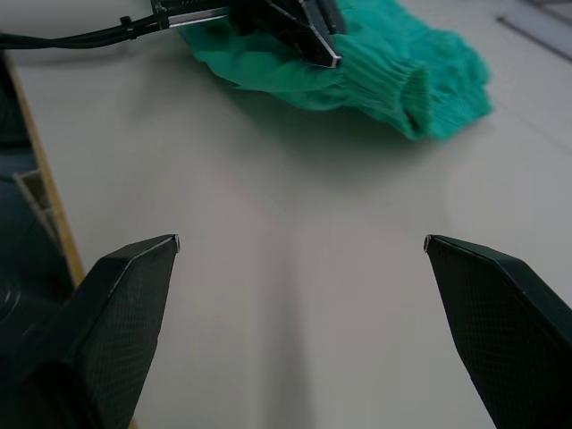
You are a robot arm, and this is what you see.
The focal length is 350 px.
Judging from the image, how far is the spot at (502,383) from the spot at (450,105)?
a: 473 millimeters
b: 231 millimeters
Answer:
b
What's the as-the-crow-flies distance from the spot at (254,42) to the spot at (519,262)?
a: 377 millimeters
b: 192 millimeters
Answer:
b
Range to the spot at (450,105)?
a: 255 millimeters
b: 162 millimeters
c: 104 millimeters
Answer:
a
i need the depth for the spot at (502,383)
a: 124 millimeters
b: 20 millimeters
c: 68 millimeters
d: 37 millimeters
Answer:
c
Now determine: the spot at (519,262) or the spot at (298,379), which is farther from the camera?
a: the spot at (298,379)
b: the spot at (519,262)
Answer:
a
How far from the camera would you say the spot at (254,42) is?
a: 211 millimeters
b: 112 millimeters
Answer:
a
